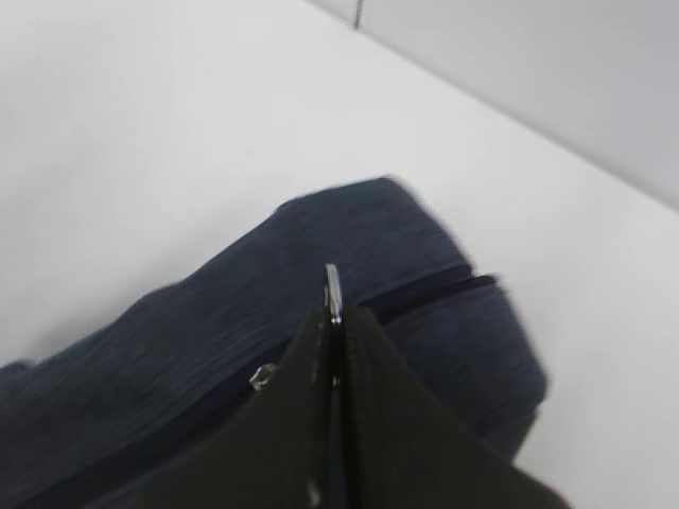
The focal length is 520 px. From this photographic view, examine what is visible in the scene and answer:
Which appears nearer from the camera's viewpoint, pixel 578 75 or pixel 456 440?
pixel 456 440

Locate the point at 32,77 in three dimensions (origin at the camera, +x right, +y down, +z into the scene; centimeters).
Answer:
(-27.6, -14.0, 46.8)

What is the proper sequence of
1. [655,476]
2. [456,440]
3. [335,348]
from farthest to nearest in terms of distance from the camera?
[655,476] > [335,348] > [456,440]

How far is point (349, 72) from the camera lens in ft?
1.620

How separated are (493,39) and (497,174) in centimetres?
12.0

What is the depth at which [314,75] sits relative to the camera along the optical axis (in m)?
0.489

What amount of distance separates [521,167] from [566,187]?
1.51 inches

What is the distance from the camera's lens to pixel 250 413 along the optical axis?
78 millimetres

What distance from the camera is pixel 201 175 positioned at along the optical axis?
16.45 inches

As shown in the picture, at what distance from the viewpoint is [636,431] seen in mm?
322

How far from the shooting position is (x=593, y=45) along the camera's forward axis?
1.285 feet

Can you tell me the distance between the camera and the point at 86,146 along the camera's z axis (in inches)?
16.82

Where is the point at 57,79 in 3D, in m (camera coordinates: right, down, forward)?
(-0.254, -0.140, 0.469)

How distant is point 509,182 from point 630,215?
0.094 metres

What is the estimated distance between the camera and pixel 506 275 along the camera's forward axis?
37.7 cm

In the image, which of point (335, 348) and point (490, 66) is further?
point (490, 66)

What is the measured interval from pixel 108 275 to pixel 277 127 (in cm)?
18.2

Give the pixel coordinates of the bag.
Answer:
[213, 339]
